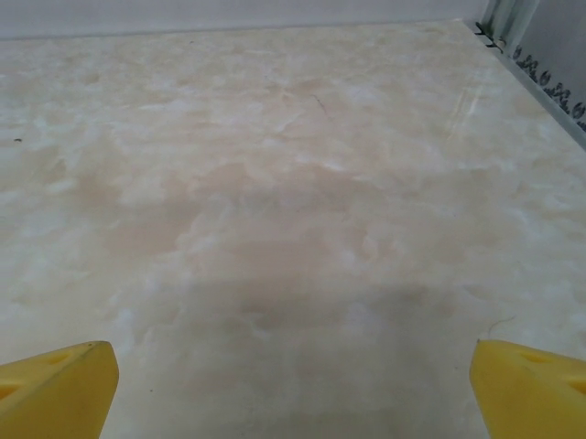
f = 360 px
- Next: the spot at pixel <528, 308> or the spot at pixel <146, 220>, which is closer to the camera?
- The spot at pixel <528, 308> is the nearer one.
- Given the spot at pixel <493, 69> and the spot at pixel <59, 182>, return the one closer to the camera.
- The closer one is the spot at pixel <59, 182>.
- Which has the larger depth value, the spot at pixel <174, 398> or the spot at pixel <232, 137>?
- The farther one is the spot at pixel <232, 137>.
